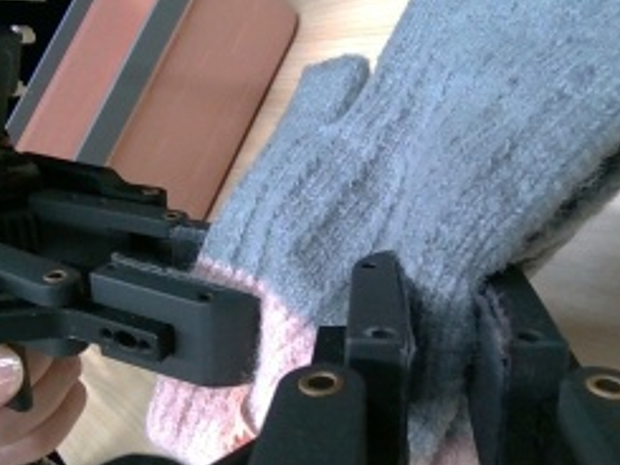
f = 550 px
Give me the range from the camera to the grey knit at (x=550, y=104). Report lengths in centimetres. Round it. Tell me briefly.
Roughly 8 cm.
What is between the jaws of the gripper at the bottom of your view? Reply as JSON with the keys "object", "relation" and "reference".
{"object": "grey knitted fabric", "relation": "between", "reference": "black gripper jaws"}
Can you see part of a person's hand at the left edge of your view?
Yes, some fingers are visible at the lower left.
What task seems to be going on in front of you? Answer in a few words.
Handling a knitted glove with grippers
